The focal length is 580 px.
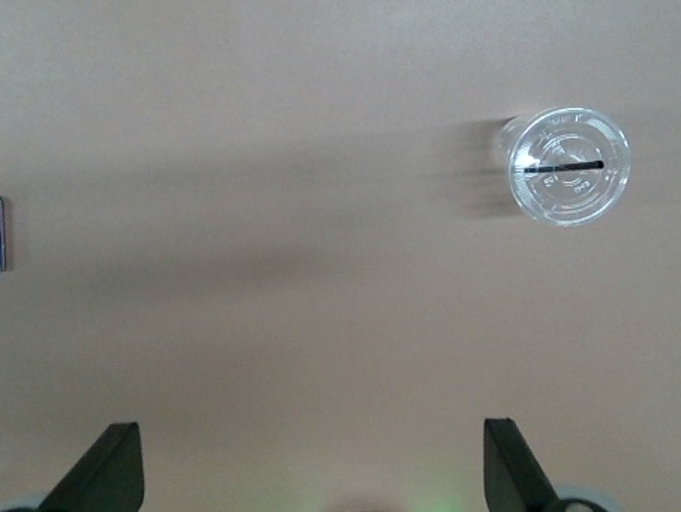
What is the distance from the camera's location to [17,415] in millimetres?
722

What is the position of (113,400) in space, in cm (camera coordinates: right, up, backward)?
(-27.2, -17.2, -70.9)

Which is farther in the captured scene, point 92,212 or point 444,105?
point 92,212

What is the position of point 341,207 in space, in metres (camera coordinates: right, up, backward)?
(0.001, 0.052, -0.621)

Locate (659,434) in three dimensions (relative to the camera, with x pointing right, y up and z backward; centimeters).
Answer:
(37.8, -21.2, -69.1)

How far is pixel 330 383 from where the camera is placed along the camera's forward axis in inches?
27.09

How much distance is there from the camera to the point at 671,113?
574 mm

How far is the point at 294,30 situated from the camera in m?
0.565

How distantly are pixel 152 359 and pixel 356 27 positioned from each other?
0.438 m

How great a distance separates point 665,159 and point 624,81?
3.71 inches

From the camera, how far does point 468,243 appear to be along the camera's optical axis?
0.627m

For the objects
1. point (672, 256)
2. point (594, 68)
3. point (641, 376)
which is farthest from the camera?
point (641, 376)

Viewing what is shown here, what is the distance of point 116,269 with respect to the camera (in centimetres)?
65.6

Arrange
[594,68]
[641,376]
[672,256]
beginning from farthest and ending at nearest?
[641,376], [672,256], [594,68]

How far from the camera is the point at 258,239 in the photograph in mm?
636

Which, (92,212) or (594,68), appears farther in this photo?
(92,212)

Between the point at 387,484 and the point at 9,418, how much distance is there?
46.9cm

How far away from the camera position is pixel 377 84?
1.897 feet

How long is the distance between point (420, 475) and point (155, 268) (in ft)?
1.320

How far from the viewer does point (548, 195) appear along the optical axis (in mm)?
468

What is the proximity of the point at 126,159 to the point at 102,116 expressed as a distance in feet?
0.166

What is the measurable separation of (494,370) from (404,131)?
294 mm

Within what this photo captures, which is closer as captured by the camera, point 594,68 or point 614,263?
point 594,68
